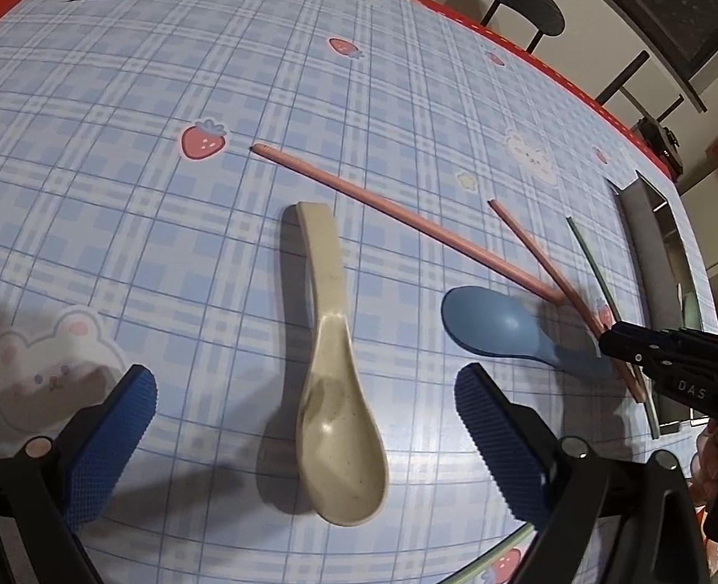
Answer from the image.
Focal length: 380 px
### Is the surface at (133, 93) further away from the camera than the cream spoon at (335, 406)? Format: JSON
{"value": true}

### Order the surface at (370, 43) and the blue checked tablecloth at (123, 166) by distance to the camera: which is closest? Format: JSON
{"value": "blue checked tablecloth at (123, 166)"}

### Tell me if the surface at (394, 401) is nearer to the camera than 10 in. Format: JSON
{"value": true}

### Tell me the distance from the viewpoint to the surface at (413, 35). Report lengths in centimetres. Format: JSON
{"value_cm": 31.6}

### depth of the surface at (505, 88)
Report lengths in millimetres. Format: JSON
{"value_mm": 346}

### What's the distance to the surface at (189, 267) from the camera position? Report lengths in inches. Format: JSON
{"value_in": 6.1}

